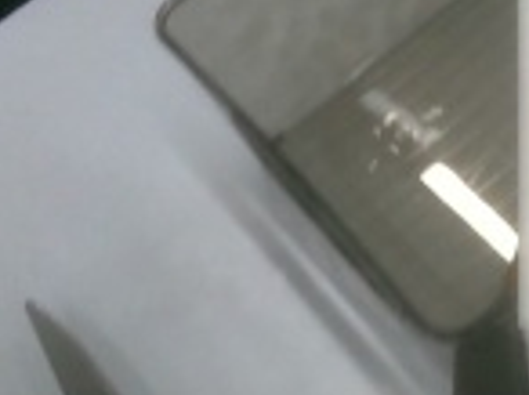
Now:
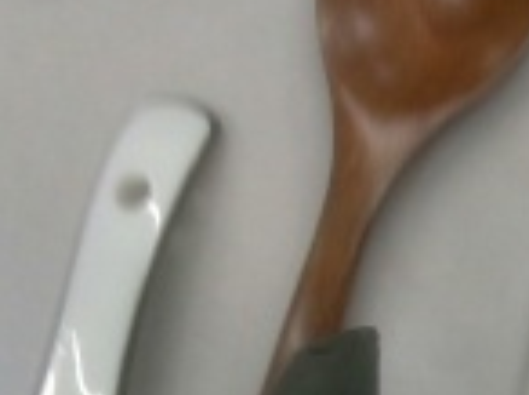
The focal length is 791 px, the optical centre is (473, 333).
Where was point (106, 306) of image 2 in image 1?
out of view
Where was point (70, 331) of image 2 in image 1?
out of view
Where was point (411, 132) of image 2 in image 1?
out of view
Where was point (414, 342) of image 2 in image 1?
out of view
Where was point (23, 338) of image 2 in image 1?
out of view
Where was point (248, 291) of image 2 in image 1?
out of view
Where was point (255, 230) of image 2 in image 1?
out of view
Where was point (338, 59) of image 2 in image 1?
out of view
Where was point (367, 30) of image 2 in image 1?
out of view
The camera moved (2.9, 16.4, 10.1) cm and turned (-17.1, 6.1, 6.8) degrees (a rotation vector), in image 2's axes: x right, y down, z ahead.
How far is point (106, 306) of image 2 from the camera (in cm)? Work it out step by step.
Same point in image 1: out of view, so can't triangulate
Depth ≈ 13.2 cm
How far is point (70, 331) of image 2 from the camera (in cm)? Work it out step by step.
Same point in image 1: out of view, so can't triangulate
Depth ≈ 13.2 cm
